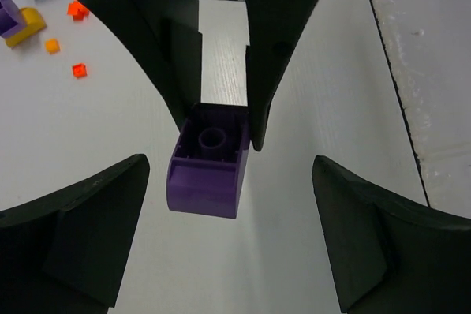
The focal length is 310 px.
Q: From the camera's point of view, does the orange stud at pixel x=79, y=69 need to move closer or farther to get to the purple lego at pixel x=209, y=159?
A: Closer.
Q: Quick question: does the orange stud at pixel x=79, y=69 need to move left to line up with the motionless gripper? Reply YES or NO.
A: NO.
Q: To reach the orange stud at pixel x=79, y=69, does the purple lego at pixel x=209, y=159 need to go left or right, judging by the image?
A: Left.
